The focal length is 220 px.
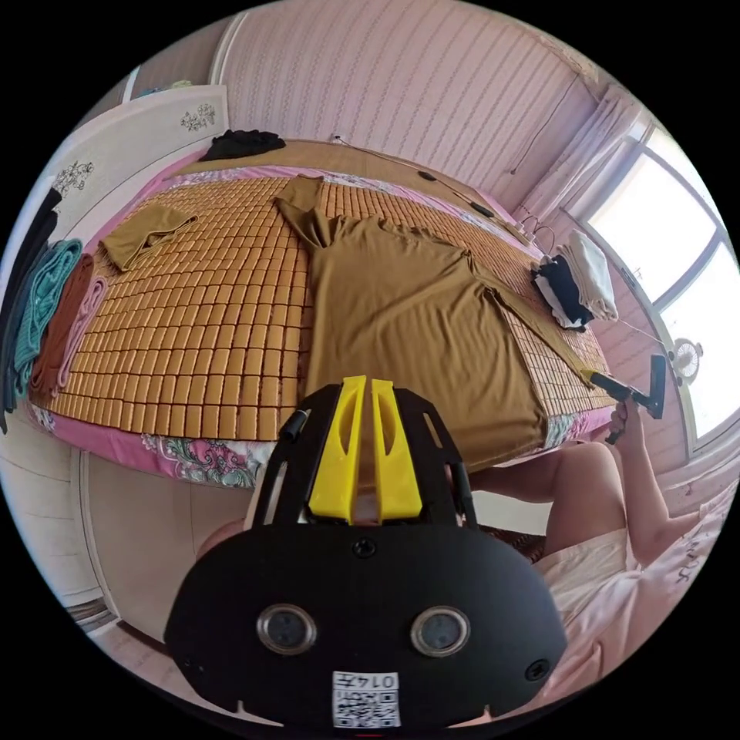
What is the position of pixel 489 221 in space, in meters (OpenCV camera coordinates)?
(0.776, -1.041, 1.104)

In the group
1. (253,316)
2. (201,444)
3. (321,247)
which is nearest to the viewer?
(201,444)

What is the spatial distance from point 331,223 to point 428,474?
695 mm

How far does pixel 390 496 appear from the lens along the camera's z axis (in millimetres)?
64

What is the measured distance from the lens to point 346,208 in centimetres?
63.1

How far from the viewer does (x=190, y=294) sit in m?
0.319

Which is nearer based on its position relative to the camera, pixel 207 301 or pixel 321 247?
pixel 207 301

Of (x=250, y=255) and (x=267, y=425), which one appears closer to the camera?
(x=267, y=425)

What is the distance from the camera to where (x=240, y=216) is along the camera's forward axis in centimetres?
46.3

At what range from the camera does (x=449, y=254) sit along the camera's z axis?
25.52 inches

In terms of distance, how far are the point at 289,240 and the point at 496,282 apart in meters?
0.691

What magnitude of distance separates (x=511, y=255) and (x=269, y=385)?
4.111 feet

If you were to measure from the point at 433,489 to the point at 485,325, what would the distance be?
1.907ft

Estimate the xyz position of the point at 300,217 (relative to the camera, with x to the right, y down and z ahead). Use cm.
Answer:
(-21.0, -45.6, 50.1)

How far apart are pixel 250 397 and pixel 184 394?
0.112m

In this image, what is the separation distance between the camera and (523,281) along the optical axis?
0.784 m

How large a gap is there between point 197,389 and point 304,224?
1.637 ft

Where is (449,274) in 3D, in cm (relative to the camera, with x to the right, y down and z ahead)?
(23.3, -31.2, 59.5)

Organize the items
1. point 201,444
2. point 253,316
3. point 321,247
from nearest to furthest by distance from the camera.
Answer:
point 201,444, point 253,316, point 321,247

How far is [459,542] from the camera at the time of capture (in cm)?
4.6

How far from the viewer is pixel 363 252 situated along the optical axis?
1.719 feet

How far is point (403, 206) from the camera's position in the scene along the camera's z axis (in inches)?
30.09

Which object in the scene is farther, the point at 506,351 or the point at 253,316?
the point at 506,351
